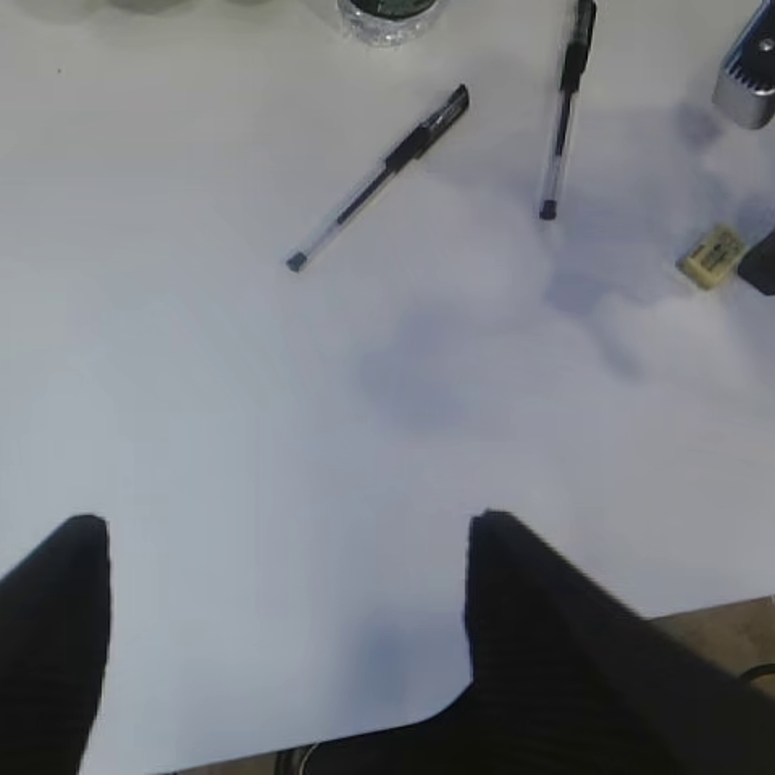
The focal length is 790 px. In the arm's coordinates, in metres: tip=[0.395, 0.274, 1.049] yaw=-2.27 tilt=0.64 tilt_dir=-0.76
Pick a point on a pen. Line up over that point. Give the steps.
Pen: pixel (439, 121)
Going straight down, the gripper lands at: (251, 576)
Error right in the picture ≈ 0.103 m
Error up in the picture ≈ 0.251 m
Picture right, in the arm's axes = (cos(yaw), sin(yaw)) = (cos(-2.27), sin(-2.27)) = (-0.644, -0.765)
Picture up, in the arm's axes = (-sin(yaw), cos(yaw)) = (0.765, -0.644)
Move = error right × picture right + error up × picture up = 0.103 × (-0.644, -0.765) + 0.251 × (0.765, -0.644) = (0.126, -0.240) m
New position = tip + move = (0.395, 0.274) + (0.126, -0.240) = (0.521, 0.034) m
Length of the move = √(0.126² + (-0.240)²) = 0.271 m
Lined up before moving (within 0.02 m)? 0.271 ≥ 0.02, so no
